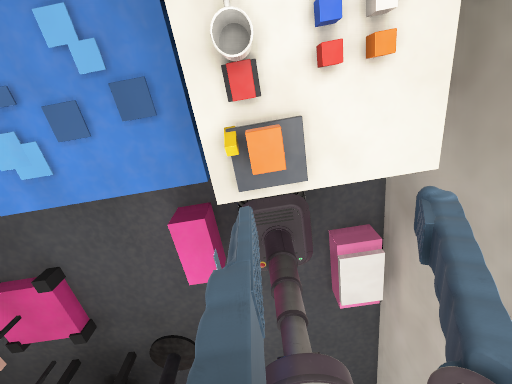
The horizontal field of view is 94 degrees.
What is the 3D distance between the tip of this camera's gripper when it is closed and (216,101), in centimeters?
46.0

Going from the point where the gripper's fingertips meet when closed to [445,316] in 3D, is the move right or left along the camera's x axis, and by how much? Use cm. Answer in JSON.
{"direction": "right", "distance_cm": 8.4}

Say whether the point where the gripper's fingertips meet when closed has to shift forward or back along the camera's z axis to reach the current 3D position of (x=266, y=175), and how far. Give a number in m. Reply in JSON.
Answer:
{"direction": "forward", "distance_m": 0.435}

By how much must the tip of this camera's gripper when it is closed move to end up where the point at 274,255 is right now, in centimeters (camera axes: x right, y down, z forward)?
(9.4, 29.4, 101.2)

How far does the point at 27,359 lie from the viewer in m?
2.137

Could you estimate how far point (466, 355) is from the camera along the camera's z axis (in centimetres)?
7.7

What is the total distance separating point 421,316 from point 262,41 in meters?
1.638

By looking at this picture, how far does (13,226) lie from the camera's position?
5.283 ft

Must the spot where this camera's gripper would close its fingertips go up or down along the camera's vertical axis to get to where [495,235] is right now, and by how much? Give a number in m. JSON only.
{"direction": "down", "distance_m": 0.124}

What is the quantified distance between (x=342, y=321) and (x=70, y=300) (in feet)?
7.063

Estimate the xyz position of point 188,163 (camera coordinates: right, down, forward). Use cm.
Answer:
(-26.0, -11.0, 92.7)

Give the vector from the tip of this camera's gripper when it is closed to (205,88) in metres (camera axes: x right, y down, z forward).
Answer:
(-0.119, -0.271, 0.366)

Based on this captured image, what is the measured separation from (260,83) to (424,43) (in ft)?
1.238

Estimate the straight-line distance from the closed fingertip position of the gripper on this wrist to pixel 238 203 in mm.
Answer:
1264

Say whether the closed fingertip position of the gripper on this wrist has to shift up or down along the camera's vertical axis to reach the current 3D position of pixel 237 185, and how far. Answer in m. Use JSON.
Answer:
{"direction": "up", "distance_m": 0.044}

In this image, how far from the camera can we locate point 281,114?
59.4 cm

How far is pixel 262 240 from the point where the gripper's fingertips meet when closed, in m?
1.271

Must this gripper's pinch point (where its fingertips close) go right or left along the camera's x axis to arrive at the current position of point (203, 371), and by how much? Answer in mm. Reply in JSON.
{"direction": "left", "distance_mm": 18}

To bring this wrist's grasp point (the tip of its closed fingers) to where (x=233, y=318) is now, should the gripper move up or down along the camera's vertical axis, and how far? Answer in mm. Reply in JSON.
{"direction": "down", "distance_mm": 25}

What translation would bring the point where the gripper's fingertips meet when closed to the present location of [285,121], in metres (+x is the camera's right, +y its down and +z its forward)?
(0.072, -0.198, 0.381)
